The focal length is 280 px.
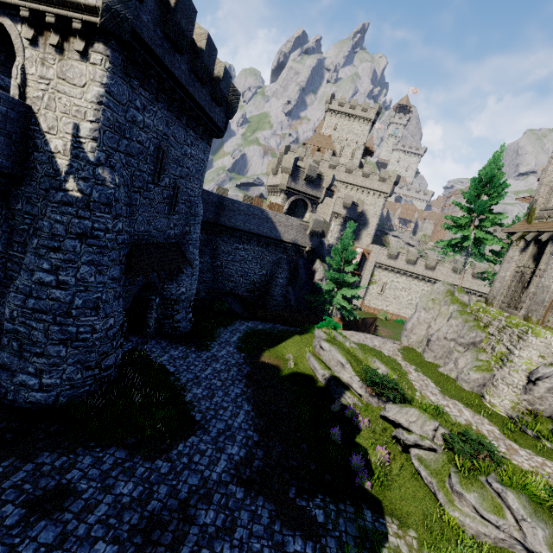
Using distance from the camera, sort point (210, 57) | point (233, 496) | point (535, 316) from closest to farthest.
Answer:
point (233, 496) → point (210, 57) → point (535, 316)

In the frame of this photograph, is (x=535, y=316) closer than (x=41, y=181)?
No

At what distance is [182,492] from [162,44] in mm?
16674

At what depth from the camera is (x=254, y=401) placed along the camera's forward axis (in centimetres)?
1459

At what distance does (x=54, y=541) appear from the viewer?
7102 millimetres

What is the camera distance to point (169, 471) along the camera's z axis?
974 centimetres

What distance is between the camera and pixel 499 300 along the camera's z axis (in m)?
20.0

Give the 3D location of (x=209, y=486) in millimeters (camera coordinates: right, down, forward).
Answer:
(-2303, 7235, 9508)

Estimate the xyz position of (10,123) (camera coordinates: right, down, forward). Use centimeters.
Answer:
(-934, -539, 972)

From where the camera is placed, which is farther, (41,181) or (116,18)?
(41,181)

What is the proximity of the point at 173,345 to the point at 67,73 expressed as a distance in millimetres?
14293

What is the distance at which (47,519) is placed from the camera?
7488 millimetres

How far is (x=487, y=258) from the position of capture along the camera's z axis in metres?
26.6

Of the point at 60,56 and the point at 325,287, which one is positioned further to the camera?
the point at 325,287

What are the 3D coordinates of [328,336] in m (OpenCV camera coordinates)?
(3.78, 4.34, 19.98)

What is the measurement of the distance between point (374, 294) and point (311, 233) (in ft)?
72.9

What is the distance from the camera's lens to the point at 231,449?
11242mm

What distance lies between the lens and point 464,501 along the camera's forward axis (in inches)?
389

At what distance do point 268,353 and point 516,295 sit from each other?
17.7m

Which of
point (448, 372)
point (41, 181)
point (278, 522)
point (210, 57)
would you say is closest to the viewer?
point (278, 522)

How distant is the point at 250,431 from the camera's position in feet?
41.0

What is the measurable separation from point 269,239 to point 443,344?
17.7 metres

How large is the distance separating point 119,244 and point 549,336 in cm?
2241
